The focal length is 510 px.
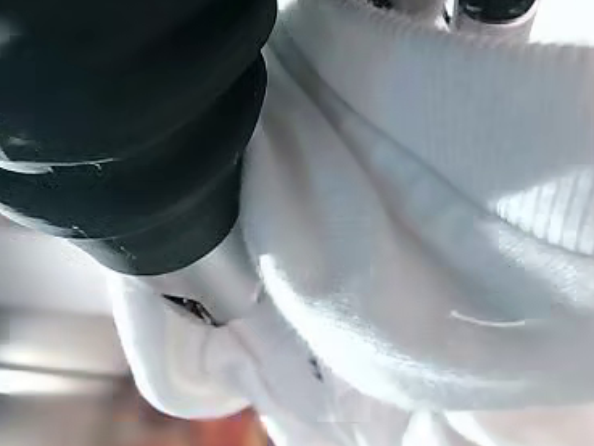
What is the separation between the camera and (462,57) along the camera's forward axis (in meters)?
0.072

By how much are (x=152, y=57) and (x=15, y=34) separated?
1.3 centimetres

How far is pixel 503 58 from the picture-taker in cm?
7.2

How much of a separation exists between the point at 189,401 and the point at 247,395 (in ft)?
0.051

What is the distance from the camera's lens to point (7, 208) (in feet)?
0.224

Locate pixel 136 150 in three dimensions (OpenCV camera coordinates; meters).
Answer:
(-0.019, -0.008, 0.060)

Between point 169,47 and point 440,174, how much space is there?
3.8 cm

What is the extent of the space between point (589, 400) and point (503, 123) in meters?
0.045

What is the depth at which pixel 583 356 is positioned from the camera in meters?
0.074

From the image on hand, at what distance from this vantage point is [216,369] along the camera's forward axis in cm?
12.3

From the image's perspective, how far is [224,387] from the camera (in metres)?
0.125

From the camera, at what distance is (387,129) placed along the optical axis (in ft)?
0.237

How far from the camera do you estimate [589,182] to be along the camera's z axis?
0.071m

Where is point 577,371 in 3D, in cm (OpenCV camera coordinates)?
(4.2, 2.2, 7.5)

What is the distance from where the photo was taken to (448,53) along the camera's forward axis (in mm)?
72

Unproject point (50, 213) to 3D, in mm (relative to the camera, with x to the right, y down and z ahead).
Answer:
(-31, -1, 65)

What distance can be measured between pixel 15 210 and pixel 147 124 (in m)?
0.025

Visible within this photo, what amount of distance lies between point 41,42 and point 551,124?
0.063 metres
